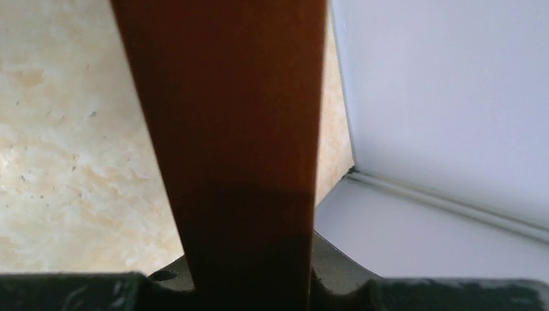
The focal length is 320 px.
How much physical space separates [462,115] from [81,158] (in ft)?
1.767

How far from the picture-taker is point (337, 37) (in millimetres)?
572

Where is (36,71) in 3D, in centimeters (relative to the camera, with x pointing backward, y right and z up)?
(-27.4, -20.2, 7.1)

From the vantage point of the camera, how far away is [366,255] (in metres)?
0.602

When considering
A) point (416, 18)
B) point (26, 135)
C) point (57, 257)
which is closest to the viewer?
point (26, 135)

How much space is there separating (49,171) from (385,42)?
497 millimetres

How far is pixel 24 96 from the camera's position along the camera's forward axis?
27.1 cm

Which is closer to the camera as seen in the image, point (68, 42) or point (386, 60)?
point (68, 42)

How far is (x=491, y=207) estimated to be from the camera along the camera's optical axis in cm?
58.4

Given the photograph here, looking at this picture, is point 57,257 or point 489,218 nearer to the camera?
point 57,257

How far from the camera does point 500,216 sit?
0.567 m

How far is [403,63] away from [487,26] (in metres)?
0.130

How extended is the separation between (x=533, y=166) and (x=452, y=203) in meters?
0.156

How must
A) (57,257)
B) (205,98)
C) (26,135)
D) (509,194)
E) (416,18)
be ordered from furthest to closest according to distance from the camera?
(509,194) → (416,18) → (57,257) → (26,135) → (205,98)

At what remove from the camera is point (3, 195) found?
0.909 ft

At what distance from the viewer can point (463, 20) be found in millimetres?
437

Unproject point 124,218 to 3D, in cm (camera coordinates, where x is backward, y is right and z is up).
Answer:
(-36.3, -17.1, -7.1)

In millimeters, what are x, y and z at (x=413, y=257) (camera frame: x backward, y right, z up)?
(-572, 251, -184)

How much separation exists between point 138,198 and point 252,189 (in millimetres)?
351

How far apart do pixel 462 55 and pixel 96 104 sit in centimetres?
47.9

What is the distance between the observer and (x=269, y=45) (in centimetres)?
4.5

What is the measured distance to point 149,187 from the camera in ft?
1.238

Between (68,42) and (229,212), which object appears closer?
(229,212)
